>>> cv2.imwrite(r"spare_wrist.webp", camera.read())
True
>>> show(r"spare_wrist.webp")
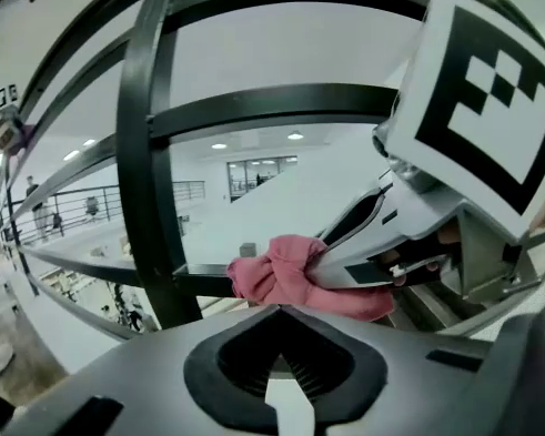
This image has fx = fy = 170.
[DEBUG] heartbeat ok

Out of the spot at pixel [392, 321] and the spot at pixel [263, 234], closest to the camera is the spot at pixel [392, 321].
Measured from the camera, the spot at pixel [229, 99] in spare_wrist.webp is 0.17 m away.
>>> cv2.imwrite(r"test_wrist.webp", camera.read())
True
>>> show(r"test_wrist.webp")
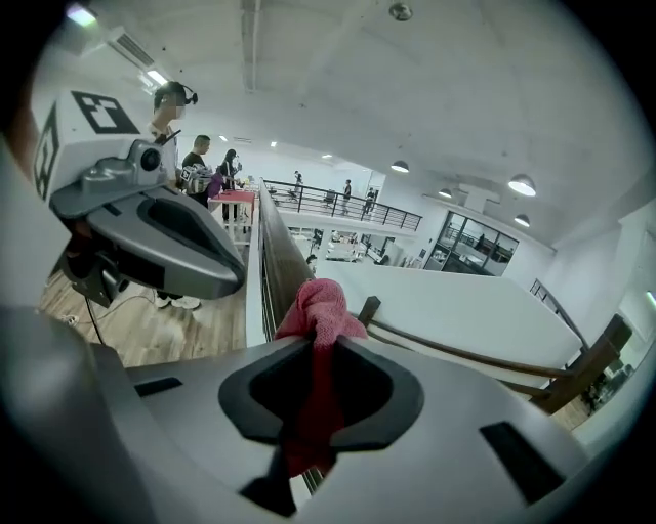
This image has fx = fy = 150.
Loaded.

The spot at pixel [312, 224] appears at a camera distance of 5.46 m.
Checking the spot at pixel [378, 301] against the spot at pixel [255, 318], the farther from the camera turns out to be the spot at pixel [378, 301].
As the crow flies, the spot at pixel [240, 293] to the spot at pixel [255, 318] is 0.49 m.
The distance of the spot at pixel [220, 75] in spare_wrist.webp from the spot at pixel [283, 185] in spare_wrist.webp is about 4.18 m.
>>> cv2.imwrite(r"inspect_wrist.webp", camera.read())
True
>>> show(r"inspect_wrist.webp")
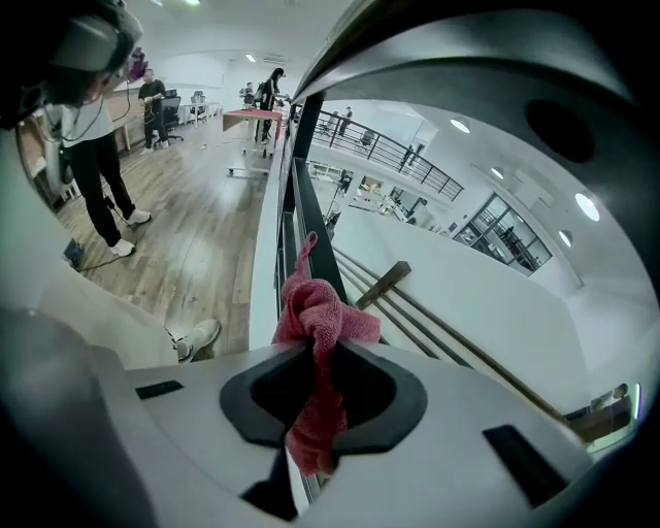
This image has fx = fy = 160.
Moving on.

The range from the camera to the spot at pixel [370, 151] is 4.36 m.
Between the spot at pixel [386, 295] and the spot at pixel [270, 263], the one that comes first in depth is the spot at pixel [270, 263].
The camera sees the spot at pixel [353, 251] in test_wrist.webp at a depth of 7.50 m.
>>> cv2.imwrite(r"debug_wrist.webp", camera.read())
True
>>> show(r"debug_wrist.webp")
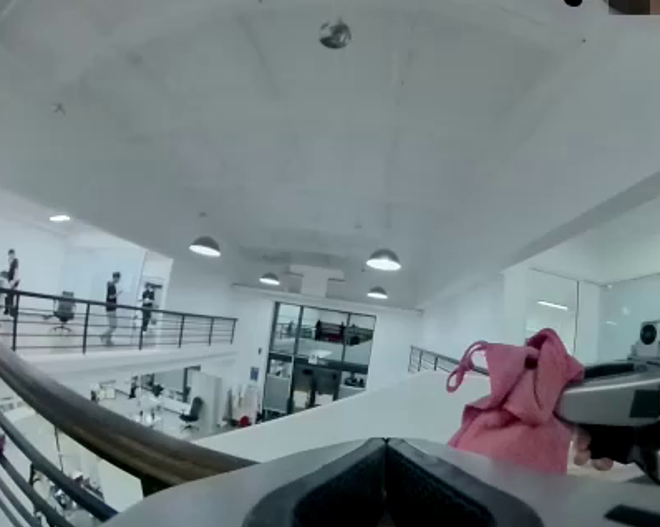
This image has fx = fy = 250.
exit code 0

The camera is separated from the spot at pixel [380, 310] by 7.97 m.
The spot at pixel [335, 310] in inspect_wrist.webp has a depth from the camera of 0.10 m.
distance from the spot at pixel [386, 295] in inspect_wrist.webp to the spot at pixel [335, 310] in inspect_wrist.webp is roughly 2.27 m
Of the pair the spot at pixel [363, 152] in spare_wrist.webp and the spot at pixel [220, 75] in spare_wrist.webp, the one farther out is the spot at pixel [220, 75] in spare_wrist.webp.
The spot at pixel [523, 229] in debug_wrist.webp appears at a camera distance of 1.98 m.
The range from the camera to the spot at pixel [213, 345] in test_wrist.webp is 0.99 m.
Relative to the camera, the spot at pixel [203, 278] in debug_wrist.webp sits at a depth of 6.99 m.
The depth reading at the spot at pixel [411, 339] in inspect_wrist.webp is 1.62 m.
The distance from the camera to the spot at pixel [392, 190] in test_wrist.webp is 6.22 m.
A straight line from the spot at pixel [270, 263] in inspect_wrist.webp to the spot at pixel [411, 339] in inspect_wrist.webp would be 1.77 m long.
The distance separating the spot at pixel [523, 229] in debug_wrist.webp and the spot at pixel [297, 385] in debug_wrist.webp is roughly 8.16 m.
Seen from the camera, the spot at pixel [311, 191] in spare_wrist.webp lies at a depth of 1.70 m.
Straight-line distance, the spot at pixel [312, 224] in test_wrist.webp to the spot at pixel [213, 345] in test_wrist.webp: 4.89 m.
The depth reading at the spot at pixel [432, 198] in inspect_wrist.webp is 5.80 m.
